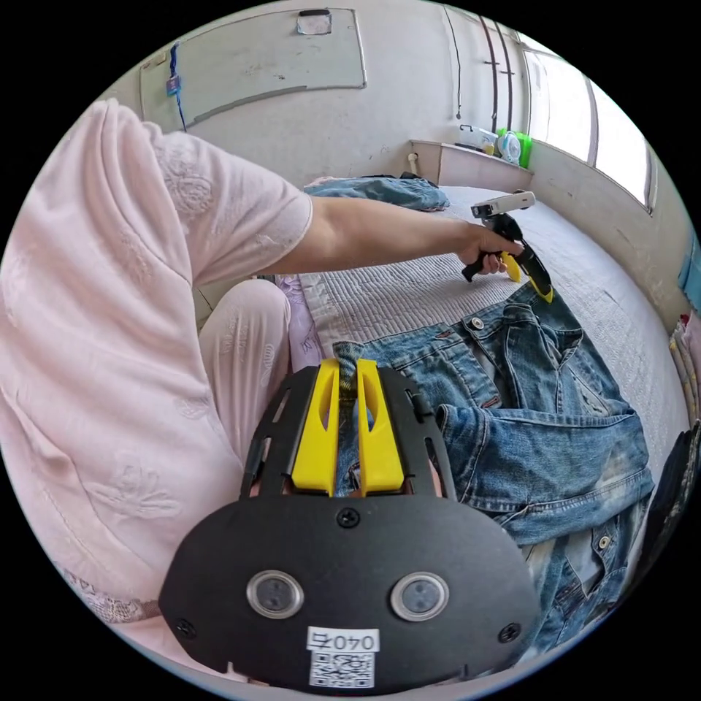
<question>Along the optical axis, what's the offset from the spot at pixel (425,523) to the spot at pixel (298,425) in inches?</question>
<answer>1.4</answer>
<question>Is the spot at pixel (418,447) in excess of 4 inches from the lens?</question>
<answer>no</answer>
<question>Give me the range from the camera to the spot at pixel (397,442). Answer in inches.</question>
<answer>2.8</answer>
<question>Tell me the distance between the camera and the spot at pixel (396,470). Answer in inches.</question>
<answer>2.5</answer>
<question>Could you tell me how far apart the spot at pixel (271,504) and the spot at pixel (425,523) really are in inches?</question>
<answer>1.6</answer>
